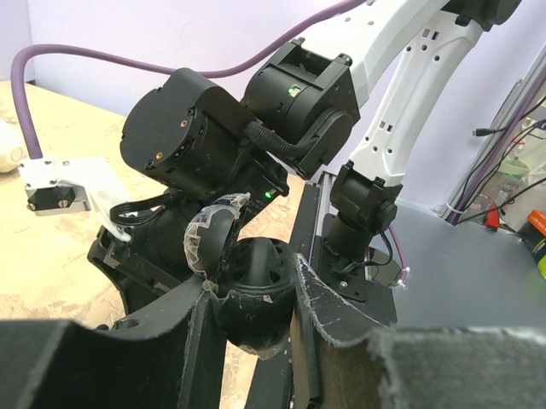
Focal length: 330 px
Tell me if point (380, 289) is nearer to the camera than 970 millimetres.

Yes.

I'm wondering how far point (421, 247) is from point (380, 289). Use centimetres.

The distance is about 18.4 centimetres.

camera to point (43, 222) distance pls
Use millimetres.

I'd estimate 410 millimetres.

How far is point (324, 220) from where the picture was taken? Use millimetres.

Looks like 588 millimetres.

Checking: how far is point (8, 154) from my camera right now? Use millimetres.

About 440 millimetres from the camera.

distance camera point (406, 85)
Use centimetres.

About 37.3 centimetres.

